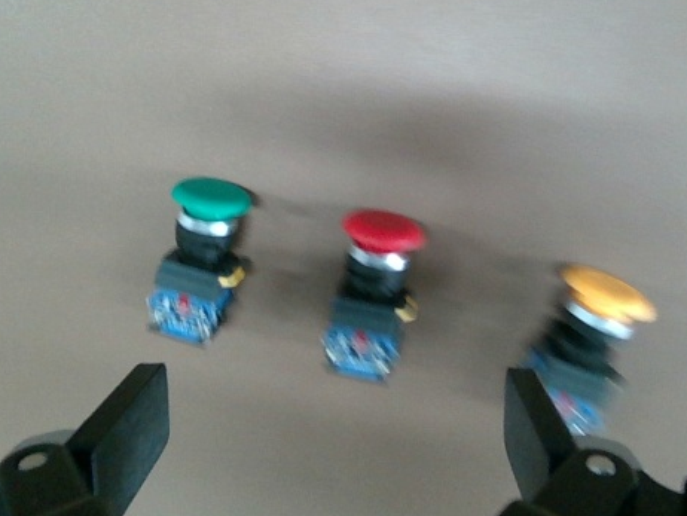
(1) What's the overall length of the red-capped button at pixel (378,231)? Measure in inches.
Solution: 1.5 inches.
(2) Estimate the green-capped button at pixel (208,200)'s real width, not how big it looks in the image. Measure in inches.
Solution: That'd be about 1.5 inches.
